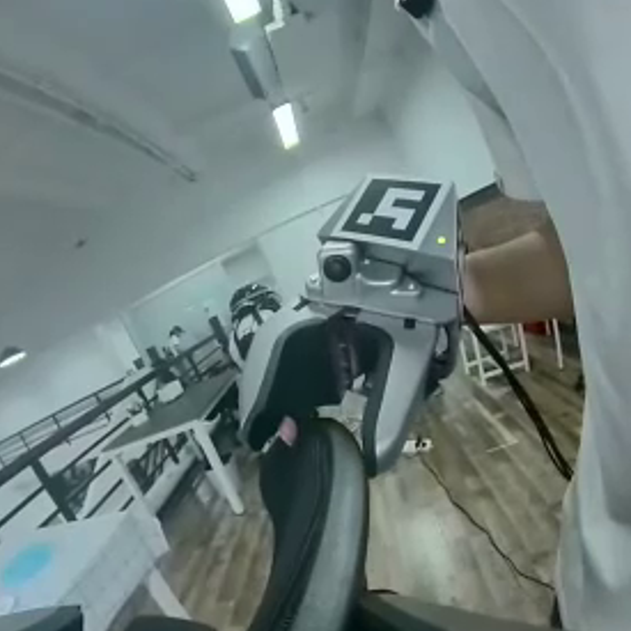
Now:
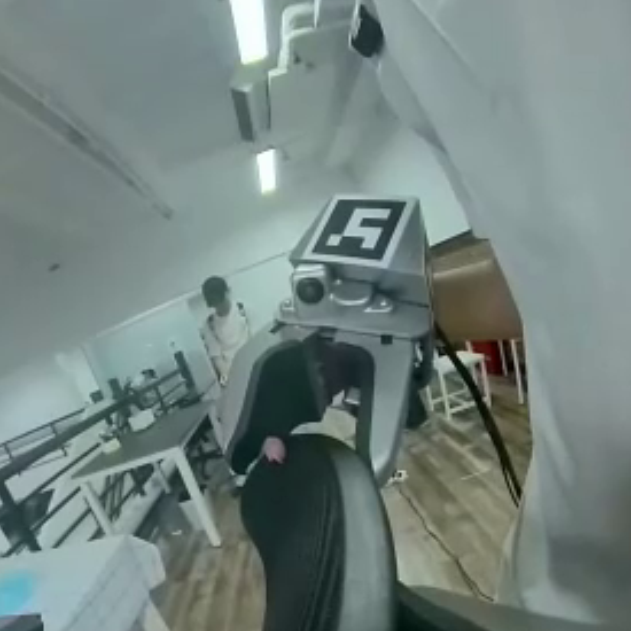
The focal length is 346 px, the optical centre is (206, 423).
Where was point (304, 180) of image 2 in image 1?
[330, 130]
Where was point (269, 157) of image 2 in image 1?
[287, 111]
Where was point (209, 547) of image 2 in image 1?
[232, 514]
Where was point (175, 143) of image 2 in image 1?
[187, 106]
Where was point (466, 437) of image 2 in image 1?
[499, 404]
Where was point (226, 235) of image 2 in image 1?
[254, 192]
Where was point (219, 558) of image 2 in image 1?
[240, 526]
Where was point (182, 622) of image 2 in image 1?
[199, 586]
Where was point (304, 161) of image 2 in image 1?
[327, 111]
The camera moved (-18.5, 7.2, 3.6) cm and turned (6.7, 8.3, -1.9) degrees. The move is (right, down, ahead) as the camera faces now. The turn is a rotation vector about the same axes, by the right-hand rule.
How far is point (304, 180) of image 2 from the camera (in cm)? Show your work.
Same point in image 1: (330, 130)
Lens distortion: too large to triangulate
Depth: about 433.3 cm
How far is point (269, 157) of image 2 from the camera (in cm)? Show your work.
Same point in image 1: (287, 111)
Lens distortion: too large to triangulate
Depth: about 294.6 cm
